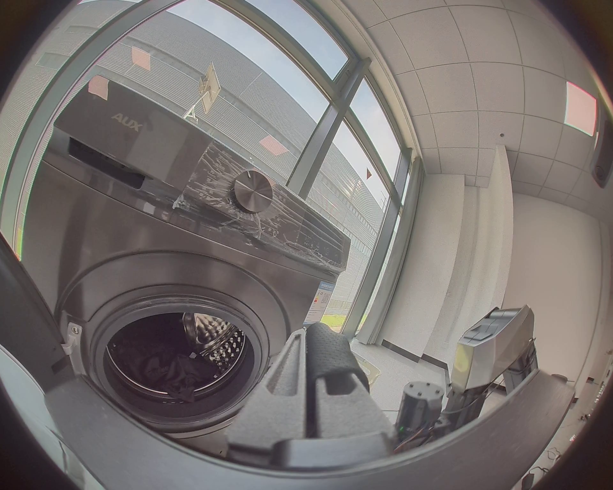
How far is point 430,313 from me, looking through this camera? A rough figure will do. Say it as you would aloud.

one hundred seventy-one centimetres

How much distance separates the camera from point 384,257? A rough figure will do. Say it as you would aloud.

one hundred ninety-one centimetres

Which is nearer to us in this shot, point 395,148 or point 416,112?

point 416,112

